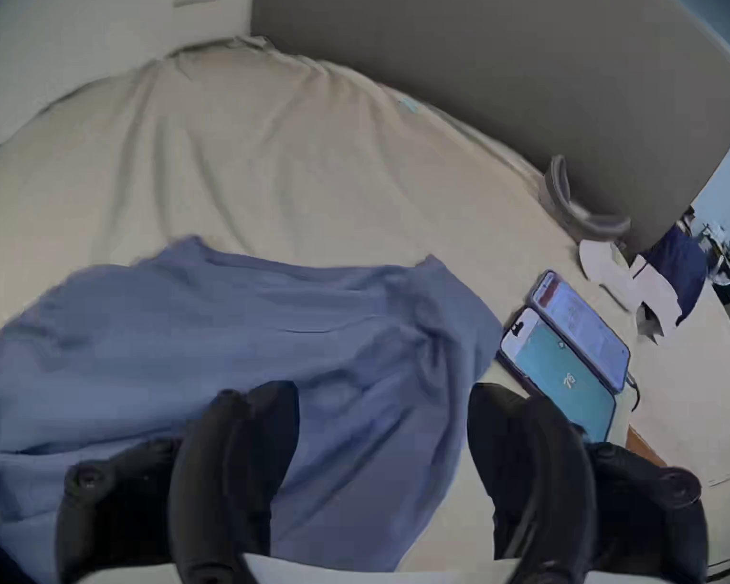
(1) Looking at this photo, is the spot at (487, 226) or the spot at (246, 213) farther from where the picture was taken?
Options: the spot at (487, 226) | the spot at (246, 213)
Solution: the spot at (487, 226)
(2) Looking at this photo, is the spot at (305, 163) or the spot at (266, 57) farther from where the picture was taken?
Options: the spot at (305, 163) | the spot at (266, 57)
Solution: the spot at (266, 57)
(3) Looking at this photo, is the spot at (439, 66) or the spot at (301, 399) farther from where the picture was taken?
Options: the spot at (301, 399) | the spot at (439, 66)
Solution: the spot at (439, 66)
